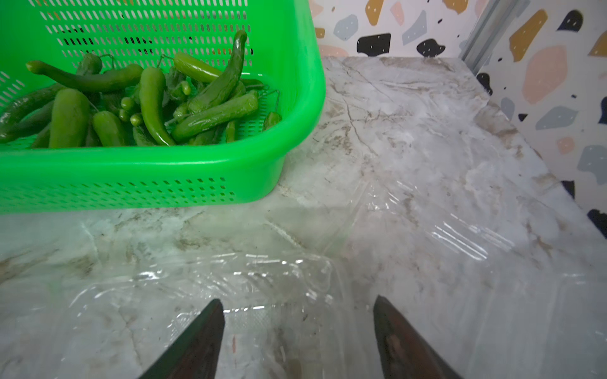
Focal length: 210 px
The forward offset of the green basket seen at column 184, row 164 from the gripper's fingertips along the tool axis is 3.4cm.
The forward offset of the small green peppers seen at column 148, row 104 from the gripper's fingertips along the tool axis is 15.5cm.
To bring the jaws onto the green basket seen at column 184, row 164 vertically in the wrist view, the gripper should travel 5.1cm up.
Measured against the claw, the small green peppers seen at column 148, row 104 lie left.
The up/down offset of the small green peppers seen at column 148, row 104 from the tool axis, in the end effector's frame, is 6.3cm up.
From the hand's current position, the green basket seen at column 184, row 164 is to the left.
